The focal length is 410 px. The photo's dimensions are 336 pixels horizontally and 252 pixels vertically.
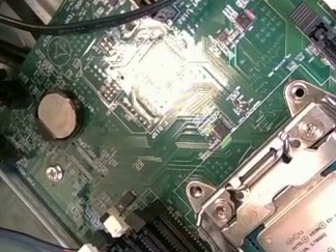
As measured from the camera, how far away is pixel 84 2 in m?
0.18

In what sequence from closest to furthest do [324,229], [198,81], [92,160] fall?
[324,229] < [198,81] < [92,160]

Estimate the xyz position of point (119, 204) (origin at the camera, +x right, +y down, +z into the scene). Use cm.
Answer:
(-2.1, 3.5, 18.2)

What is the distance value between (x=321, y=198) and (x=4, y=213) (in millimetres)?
135

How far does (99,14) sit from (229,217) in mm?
98

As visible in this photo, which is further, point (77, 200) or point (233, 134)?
point (77, 200)

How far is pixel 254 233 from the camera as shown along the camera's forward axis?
155mm

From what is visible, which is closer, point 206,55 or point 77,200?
point 206,55

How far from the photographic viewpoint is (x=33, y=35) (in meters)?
0.21

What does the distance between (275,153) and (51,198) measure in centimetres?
11.0

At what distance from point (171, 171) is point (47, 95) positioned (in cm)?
6.4

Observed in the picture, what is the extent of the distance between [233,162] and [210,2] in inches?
2.40

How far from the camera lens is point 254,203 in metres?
0.15

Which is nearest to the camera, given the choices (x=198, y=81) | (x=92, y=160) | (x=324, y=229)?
(x=324, y=229)

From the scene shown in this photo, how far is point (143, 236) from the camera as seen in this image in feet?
0.57

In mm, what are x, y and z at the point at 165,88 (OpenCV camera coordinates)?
(-1, -15, 167)

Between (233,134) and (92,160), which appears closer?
(233,134)

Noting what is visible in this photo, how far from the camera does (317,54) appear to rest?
0.469 feet

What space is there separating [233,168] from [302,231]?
3.6 cm

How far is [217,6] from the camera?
0.509 ft

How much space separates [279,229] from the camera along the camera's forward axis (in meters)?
0.15

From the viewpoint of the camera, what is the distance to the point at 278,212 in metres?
0.15

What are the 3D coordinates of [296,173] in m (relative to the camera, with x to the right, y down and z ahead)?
(0.046, 0.017, 0.144)
